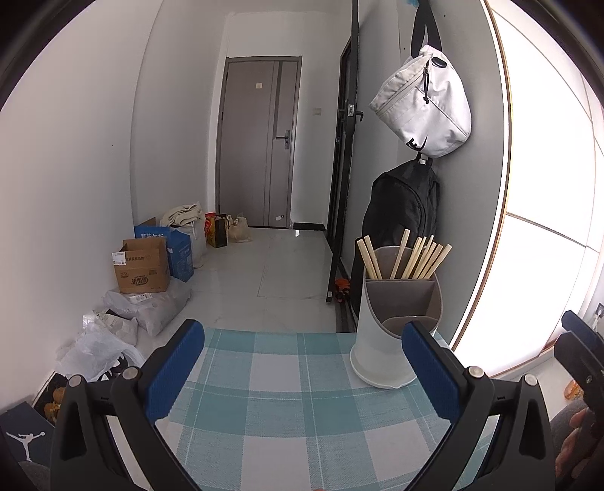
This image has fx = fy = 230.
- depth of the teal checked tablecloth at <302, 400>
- 26.4 cm
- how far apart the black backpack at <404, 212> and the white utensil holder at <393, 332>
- 31.8 cm
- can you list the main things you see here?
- utensil holder, wooden sticks, checked cloth, two hanging bags, boxes, plastic bags, door
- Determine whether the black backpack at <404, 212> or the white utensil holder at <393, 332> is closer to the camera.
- the white utensil holder
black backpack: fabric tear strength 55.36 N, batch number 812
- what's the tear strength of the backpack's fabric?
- 55.36 N
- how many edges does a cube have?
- 12 edges
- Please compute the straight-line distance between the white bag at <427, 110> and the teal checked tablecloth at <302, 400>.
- 57.9 cm
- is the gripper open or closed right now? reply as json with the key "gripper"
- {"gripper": "open"}
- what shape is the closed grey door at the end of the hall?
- a tall rectangle
